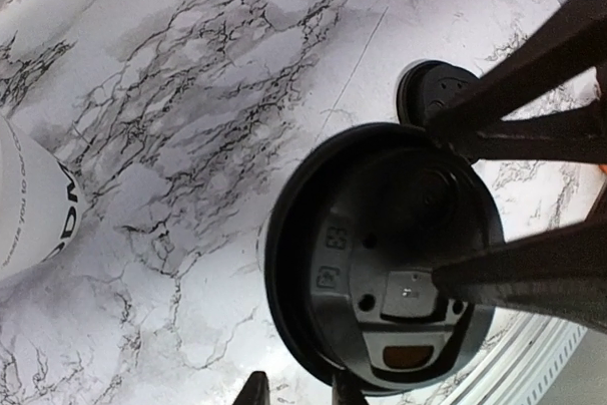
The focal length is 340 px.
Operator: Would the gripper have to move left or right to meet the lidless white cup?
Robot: left
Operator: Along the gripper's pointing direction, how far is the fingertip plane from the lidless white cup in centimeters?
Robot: 2.9cm
